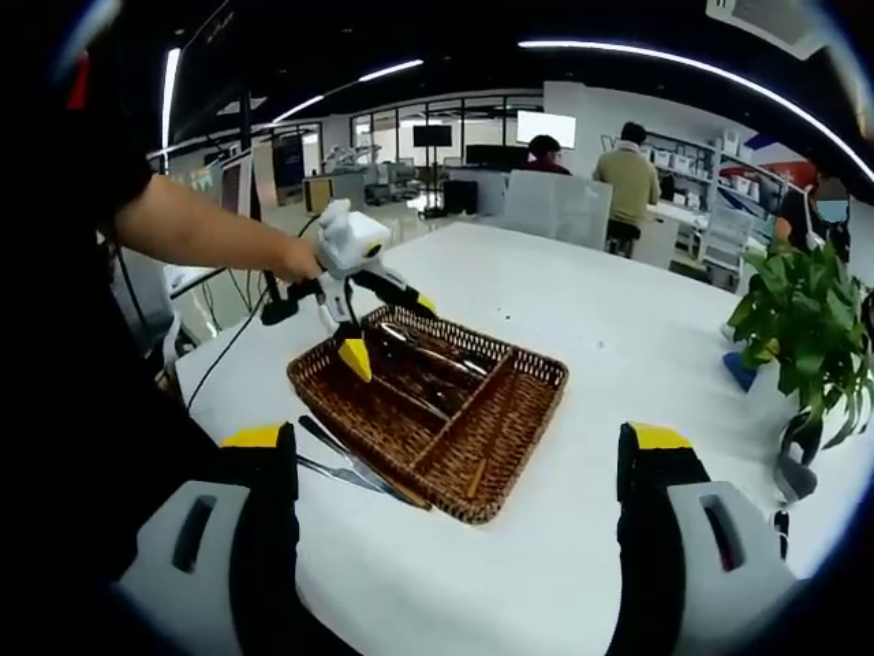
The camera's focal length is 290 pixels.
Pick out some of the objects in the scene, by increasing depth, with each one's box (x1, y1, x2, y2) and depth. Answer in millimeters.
- silver fork: [296, 454, 384, 493], 293 mm
- silver table knife: [298, 415, 415, 506], 303 mm
- brown wicker basket: [288, 306, 568, 523], 377 mm
- white office chair: [489, 171, 613, 250], 1043 mm
- black monitor: [412, 126, 452, 148], 3981 mm
- black monitor: [466, 145, 528, 171], 4806 mm

